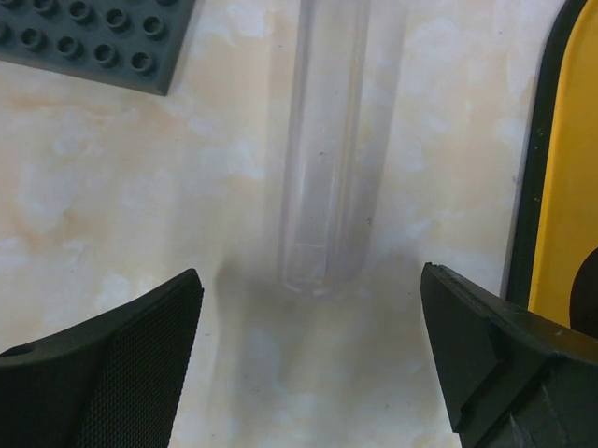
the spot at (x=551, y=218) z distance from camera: 152 mm
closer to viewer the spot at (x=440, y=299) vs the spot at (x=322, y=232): the spot at (x=440, y=299)
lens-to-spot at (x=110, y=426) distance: 83 mm
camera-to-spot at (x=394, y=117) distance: 169 mm
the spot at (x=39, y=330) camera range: 167 mm
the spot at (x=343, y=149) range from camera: 169 mm
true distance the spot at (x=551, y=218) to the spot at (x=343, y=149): 87 mm
